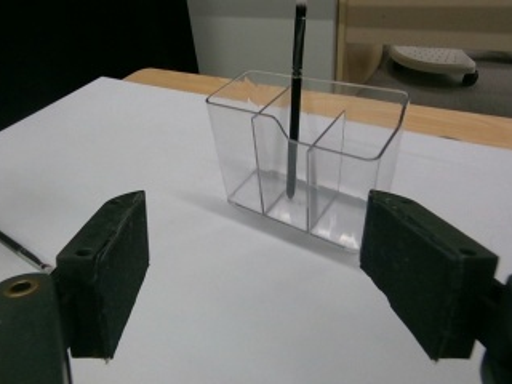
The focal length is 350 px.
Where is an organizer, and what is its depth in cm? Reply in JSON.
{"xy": [341, 170], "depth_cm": 21.6}
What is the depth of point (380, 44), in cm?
131.2
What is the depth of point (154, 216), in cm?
32.0
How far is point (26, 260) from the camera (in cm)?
30.0
